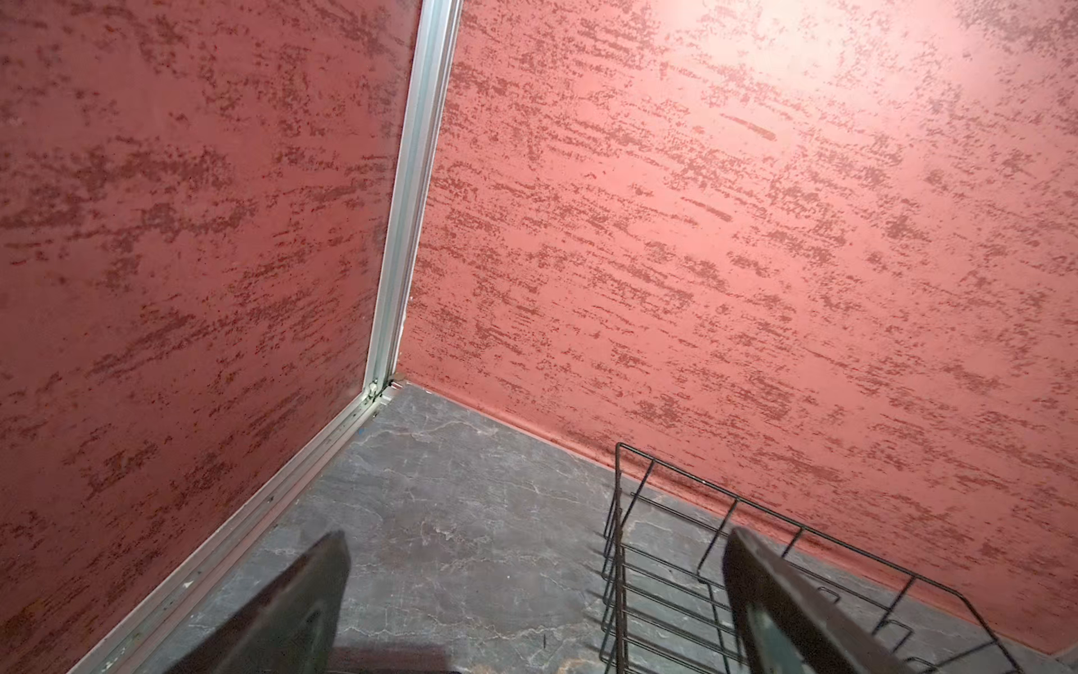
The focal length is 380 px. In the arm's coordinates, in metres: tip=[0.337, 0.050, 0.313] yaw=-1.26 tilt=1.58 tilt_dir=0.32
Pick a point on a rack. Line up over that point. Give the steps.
Rack: pixel (668, 621)
Going straight down, the gripper lands: below the image
Gap right in the image ≈ 0.266 m
Gap up in the image ≈ 0.186 m
Image right, in the arm's axes = (cos(yaw), sin(yaw)) = (cos(-1.26), sin(-1.26)) = (0.306, -0.952)
Image up, in the arm's axes = (-sin(yaw), cos(yaw)) = (0.952, 0.306)
Move = gap right × image right + gap up × image up = 0.266 × (0.306, -0.952) + 0.186 × (0.952, 0.306) = (0.258, -0.196) m
Target = tip + move = (0.337, 0.050) + (0.258, -0.196) = (0.595, -0.146) m
Distance to move = √(0.258² + (-0.196)²) = 0.324 m
Lined up to begin with (within 0.02 m)? 0.324 ≥ 0.02, so no
